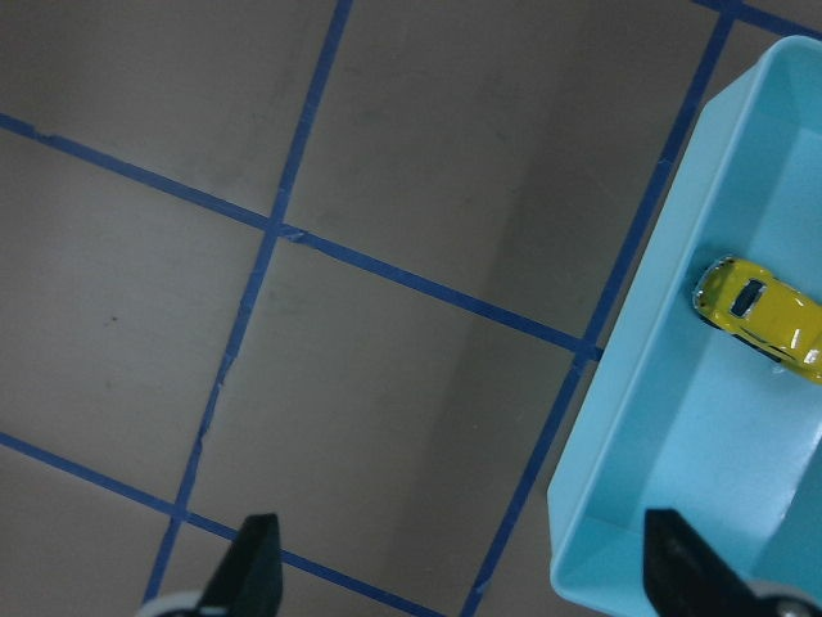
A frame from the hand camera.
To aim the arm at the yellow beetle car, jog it 19 cm right and 4 cm up.
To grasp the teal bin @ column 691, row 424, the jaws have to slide right.
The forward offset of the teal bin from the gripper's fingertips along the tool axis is 25 cm.
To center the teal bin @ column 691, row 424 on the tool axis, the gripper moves 18 cm right and 5 cm down.
